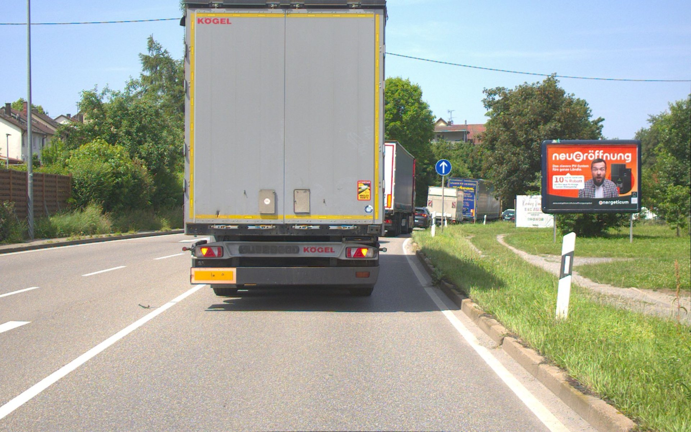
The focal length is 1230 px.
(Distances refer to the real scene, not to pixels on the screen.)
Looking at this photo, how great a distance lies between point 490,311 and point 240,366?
14.6 feet

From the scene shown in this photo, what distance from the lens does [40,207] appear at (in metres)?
36.8

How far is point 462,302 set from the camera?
17437 millimetres

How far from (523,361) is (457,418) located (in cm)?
298

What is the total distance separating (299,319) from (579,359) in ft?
18.8

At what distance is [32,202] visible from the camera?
37442 mm

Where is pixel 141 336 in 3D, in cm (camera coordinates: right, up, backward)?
(-214, -131, -1303)

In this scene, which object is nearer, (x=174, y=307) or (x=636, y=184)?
(x=174, y=307)

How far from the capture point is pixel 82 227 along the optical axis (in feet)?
129

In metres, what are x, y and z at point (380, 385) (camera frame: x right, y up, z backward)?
(0.30, -1.38, -9.92)

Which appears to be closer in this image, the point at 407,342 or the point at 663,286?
the point at 407,342

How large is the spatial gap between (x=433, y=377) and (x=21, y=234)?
25.5 metres

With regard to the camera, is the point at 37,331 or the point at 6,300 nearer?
the point at 37,331

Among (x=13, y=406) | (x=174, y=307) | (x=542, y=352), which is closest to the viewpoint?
(x=13, y=406)

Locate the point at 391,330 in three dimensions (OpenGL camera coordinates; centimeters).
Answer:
(54, -131, -1372)

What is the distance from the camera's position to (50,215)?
39195mm

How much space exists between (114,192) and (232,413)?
121ft

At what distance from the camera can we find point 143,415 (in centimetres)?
841

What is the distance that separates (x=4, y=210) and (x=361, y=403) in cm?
2721

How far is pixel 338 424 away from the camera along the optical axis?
8.09 m

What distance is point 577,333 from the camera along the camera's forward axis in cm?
1161

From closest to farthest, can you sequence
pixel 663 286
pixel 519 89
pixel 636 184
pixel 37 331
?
pixel 37 331 < pixel 663 286 < pixel 636 184 < pixel 519 89

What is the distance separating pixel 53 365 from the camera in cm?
1073
